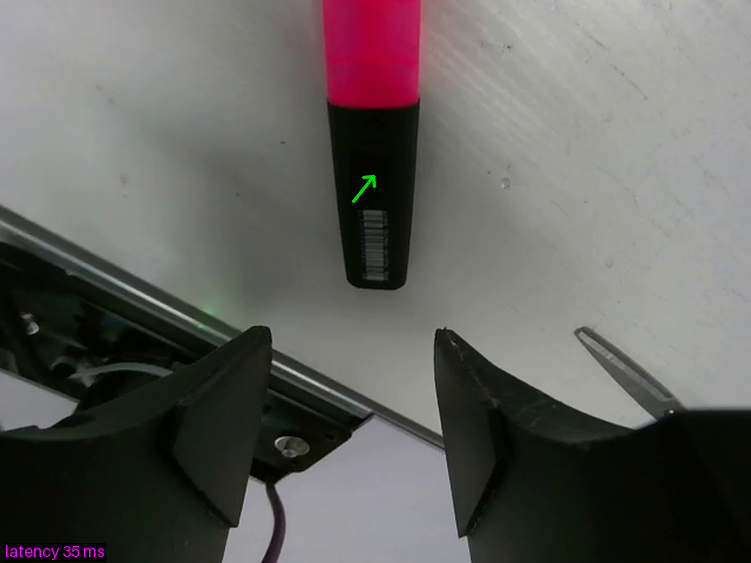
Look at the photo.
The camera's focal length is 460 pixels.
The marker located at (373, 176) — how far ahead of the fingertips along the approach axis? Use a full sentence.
The gripper's remaining advance to be level with the marker located at (373, 176) is 39 millimetres.
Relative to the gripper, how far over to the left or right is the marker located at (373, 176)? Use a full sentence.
Laterally, the marker located at (373, 176) lies away from the gripper tips by 7 millimetres to the right.
